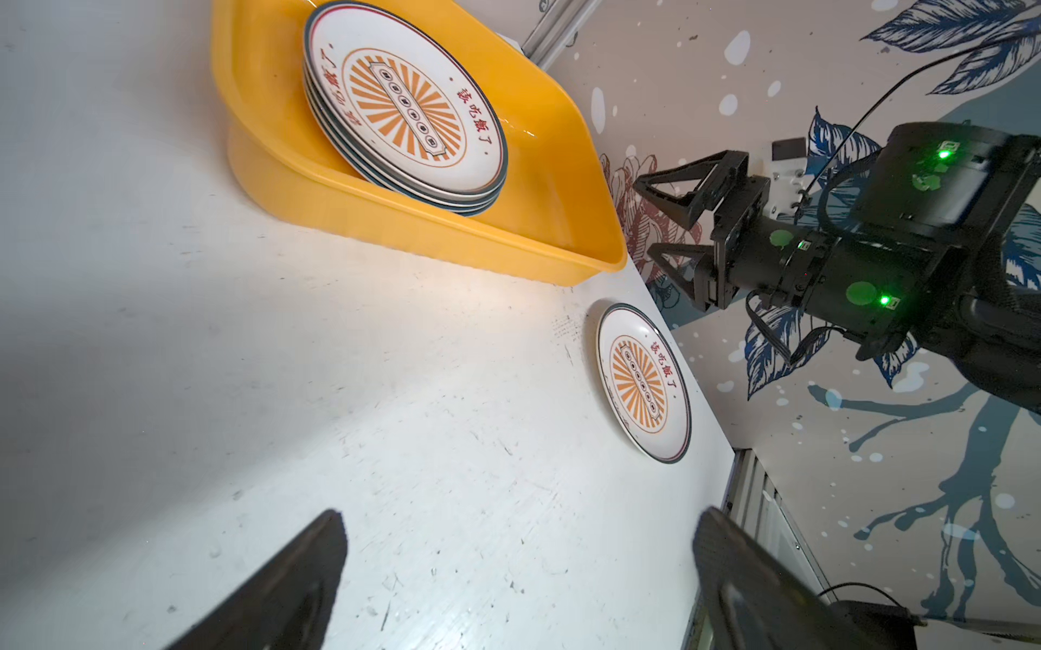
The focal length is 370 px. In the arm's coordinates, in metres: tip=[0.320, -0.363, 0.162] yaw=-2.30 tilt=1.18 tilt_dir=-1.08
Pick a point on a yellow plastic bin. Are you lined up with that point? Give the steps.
Yellow plastic bin: at (272, 143)
Going straight down, the gripper lands at: (329, 554)
Offset right in the image ≈ -0.090 m
Offset up in the image ≈ 0.152 m
Image right, in the arm's axes = (cos(yaw), sin(yaw)) = (cos(-2.30), sin(-2.30)) = (-0.666, -0.746)
Image up, in the arm's axes = (-sin(yaw), cos(yaw)) = (0.746, -0.666)
Move = offset right × image right + offset up × image up = -0.090 × (-0.666, -0.746) + 0.152 × (0.746, -0.666) = (0.173, -0.034) m
Goal = tip + move = (0.320, -0.363) + (0.173, -0.034) = (0.493, -0.397) m
Length of the move = √(0.173² + (-0.034)²) = 0.176 m
Lined up (within 0.02 m)? 0.176 ≥ 0.02, so no
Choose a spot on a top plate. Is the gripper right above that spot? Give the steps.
Top plate: at (641, 375)
Going straight down, the gripper lands at: (329, 554)
Offset right in the image ≈ 0.316 m
Offset up in the image ≈ 0.182 m
Image right, in the arm's axes = (cos(yaw), sin(yaw)) = (cos(-2.30), sin(-2.30)) = (-0.666, -0.746)
Image up, in the arm's axes = (-sin(yaw), cos(yaw)) = (0.746, -0.666)
Move = offset right × image right + offset up × image up = 0.316 × (-0.666, -0.746) + 0.182 × (0.746, -0.666) = (-0.075, -0.357) m
Goal = tip + move = (0.320, -0.363) + (-0.075, -0.357) = (0.245, -0.720) m
Length of the move = √((-0.075)² + (-0.357)²) = 0.365 m
Lined up (within 0.02 m)? 0.365 ≥ 0.02, so no
